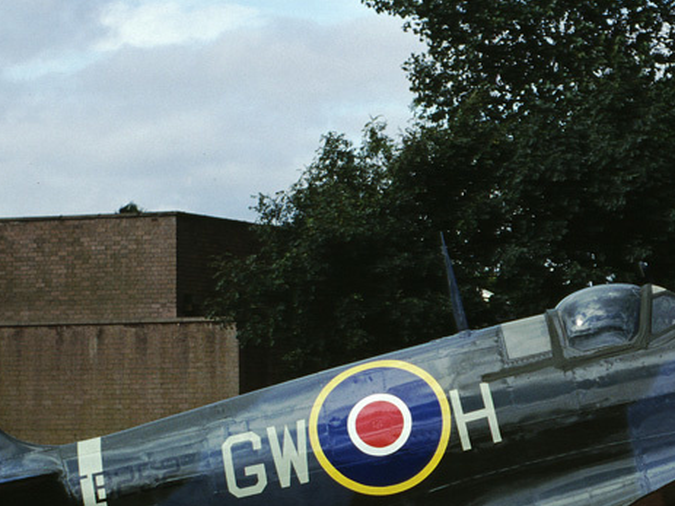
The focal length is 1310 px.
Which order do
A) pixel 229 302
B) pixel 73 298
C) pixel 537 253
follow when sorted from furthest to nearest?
pixel 73 298, pixel 229 302, pixel 537 253

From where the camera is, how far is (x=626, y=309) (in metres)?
9.19

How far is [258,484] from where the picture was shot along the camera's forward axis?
936 centimetres

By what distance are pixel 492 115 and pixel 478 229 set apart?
4653 mm

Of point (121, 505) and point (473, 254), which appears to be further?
point (473, 254)

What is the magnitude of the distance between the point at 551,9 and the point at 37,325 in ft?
54.9

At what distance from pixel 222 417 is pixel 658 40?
19.3 metres

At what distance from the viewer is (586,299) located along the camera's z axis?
9.26 m

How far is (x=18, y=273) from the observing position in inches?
1494

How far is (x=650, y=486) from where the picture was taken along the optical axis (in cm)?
864

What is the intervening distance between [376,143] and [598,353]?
1546 centimetres

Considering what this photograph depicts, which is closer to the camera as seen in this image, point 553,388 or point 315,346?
point 553,388

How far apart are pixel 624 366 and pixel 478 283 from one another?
13.0m

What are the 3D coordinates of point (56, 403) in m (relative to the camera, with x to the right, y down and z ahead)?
(-7.10, 3.87, 34.46)

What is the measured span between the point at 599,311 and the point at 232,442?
2.80m

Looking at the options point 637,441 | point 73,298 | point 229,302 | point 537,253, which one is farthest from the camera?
point 73,298

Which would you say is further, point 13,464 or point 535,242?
point 535,242

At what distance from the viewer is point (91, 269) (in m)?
37.0

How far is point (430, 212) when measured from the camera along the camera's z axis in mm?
23052

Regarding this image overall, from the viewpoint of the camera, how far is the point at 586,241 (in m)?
21.0

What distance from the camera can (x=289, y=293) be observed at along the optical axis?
2358 centimetres

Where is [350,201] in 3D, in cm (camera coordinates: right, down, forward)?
(25, -88, 2318)

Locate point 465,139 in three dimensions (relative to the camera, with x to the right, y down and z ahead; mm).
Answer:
(2244, -1977, 22971)
